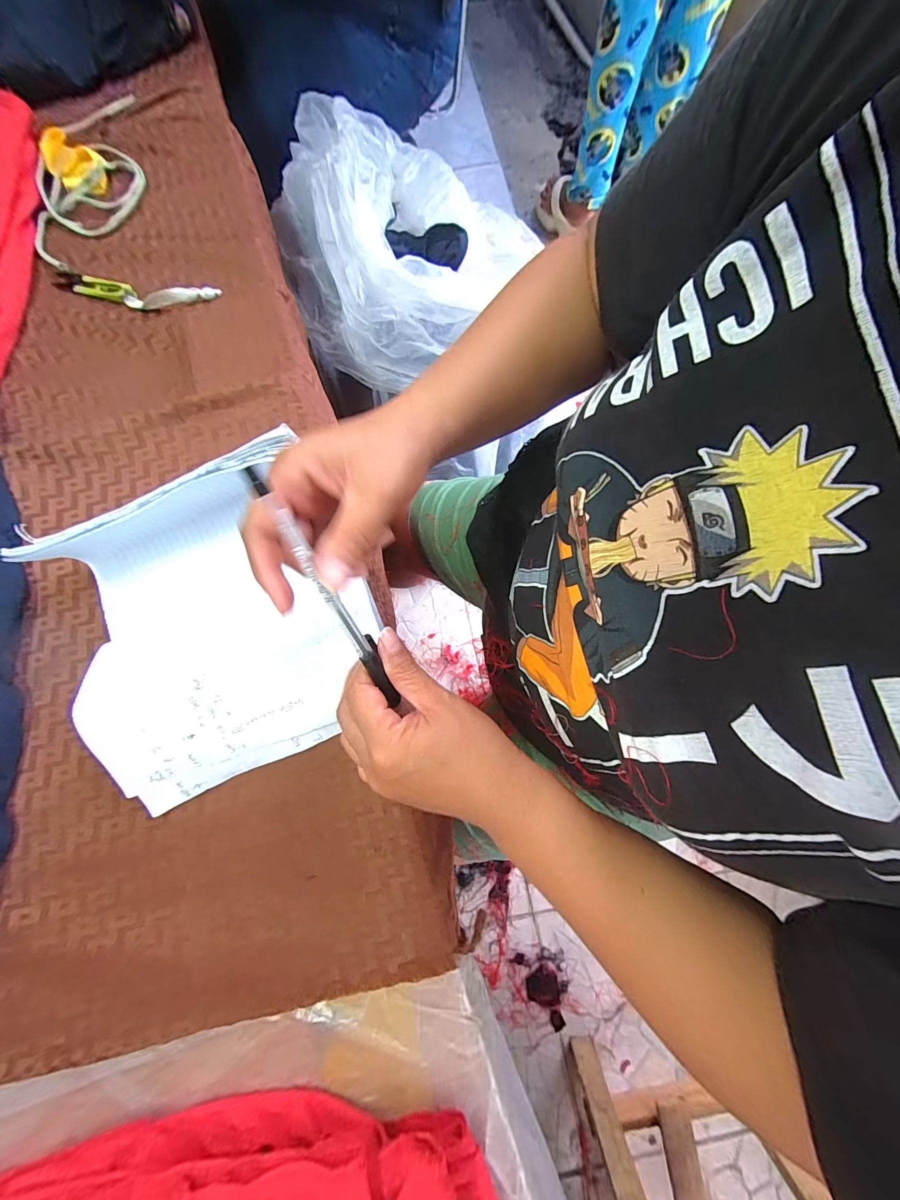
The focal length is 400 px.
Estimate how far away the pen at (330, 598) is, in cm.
20.9
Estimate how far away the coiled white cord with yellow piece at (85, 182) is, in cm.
45.1
